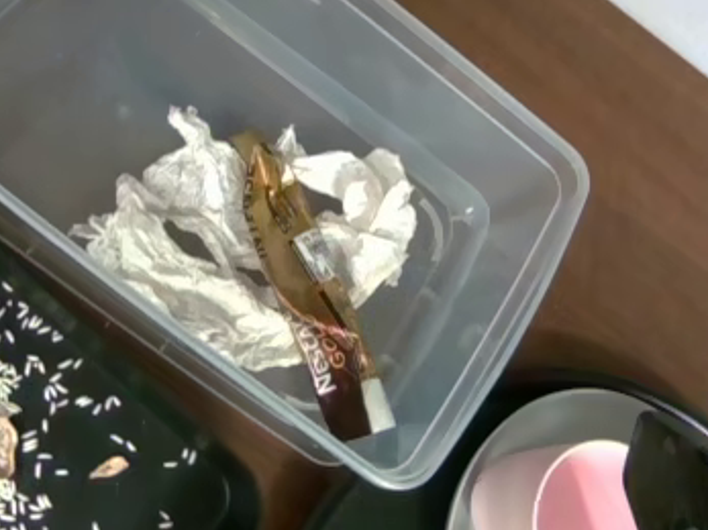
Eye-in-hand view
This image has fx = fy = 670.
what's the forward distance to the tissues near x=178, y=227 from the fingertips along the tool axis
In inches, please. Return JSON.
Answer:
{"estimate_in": 9.7}
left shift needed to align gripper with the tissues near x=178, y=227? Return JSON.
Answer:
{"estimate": true}
